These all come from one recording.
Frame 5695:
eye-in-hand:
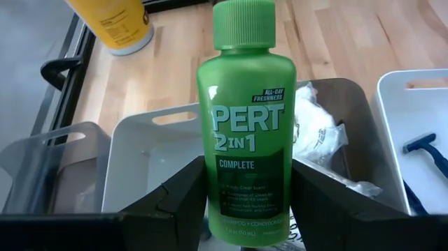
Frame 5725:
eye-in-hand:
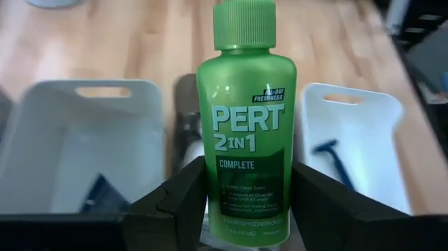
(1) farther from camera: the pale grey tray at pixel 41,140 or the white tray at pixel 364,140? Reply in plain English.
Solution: Probably the white tray.
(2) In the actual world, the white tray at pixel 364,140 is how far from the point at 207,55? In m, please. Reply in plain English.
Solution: Looks like 0.282 metres.
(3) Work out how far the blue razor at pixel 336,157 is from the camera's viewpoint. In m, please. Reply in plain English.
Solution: Looks like 0.317 metres.
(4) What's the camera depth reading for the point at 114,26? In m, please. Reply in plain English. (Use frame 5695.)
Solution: Maybe 0.387 metres.
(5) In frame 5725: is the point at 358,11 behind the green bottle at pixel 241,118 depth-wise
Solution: Yes.
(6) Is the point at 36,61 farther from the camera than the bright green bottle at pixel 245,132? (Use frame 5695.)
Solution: Yes.
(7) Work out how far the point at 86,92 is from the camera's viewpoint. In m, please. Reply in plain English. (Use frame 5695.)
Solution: About 0.419 metres.
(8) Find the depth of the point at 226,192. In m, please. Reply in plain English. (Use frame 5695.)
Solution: The camera is 0.089 metres from the point at 226,192.
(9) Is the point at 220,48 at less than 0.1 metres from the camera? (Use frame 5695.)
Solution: Yes.
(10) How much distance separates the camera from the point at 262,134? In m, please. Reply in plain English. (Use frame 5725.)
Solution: 0.080 metres, roughly.
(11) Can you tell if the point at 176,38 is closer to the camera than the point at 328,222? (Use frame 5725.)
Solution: No.
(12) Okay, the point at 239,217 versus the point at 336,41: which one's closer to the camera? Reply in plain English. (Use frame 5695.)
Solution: The point at 239,217, I think.
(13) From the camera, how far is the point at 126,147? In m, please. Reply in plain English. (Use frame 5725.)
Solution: Roughly 0.296 metres.
